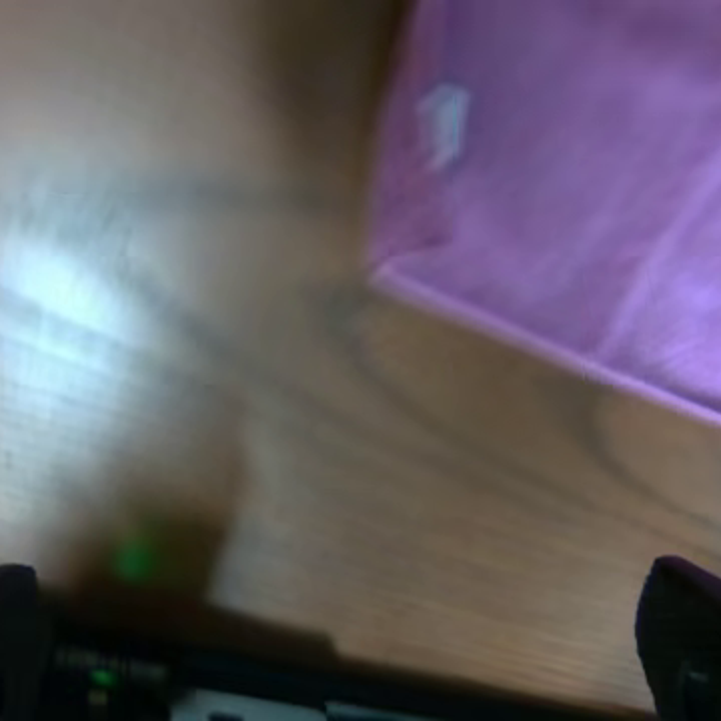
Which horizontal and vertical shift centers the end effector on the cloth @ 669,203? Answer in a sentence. The offset is 4.9 in to the right and 0.8 in up.
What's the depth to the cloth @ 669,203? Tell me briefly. Close to 9.3 in.
